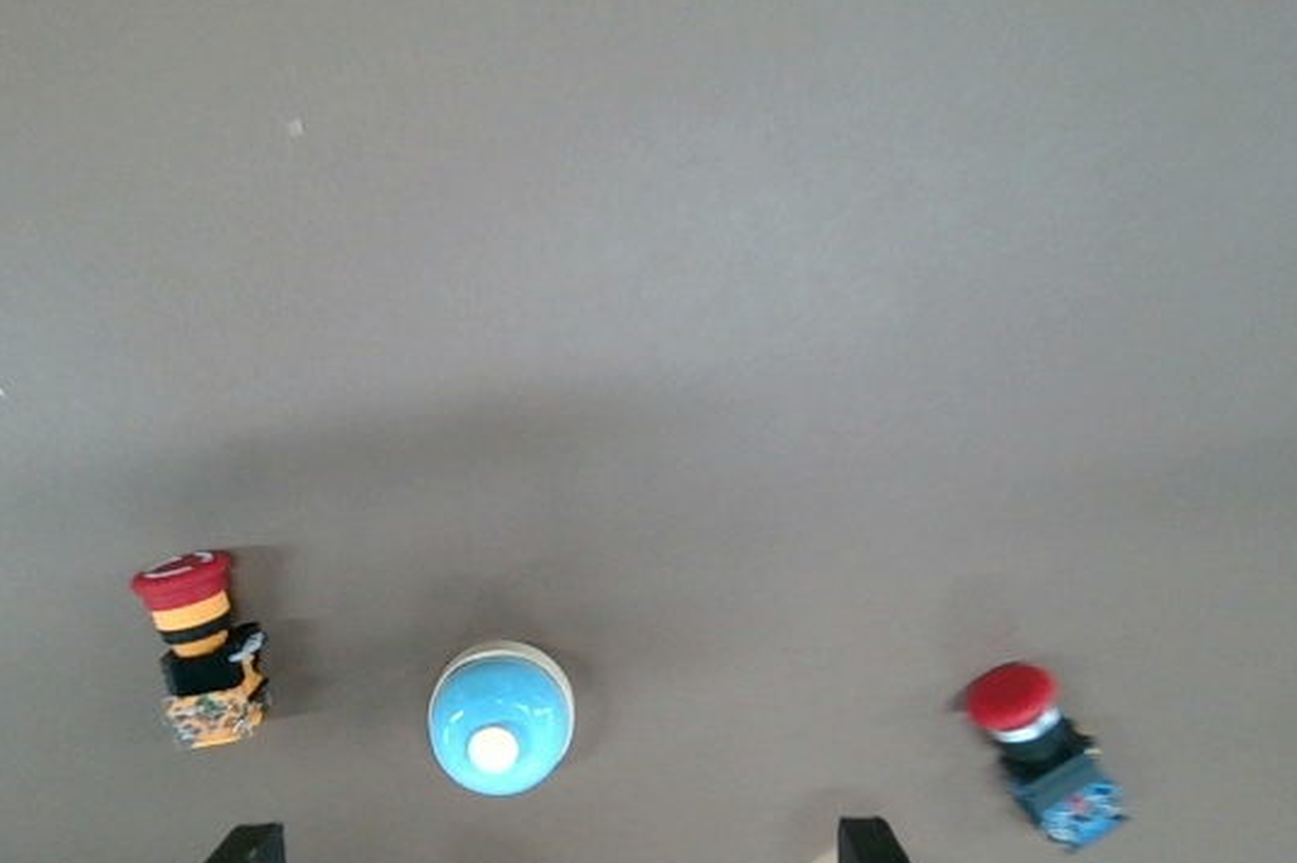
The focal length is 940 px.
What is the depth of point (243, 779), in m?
0.423
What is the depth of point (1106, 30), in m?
0.377
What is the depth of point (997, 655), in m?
0.422
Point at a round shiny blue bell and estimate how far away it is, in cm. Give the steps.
Position in the image: (503, 704)
Opposite edges: (501, 641), (501, 793)
Apparent size = 793 - 641 = 152 px
Real size ≈ 6.4 cm
Distance from the camera = focal length · real size / apparent size = 940 · 6.4 / 152 = 39.6 cm
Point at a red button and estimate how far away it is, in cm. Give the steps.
Position in the image: (1009, 696)
Opposite edges: (971, 710), (1054, 682)
Apparent size = √((1054 - 971)² + (710 - 682)²) = 88 px
Real size ≈ 3.6 cm
Distance from the camera = focal length · real size / apparent size = 940 · 3.6 / 88 = 38.5 cm
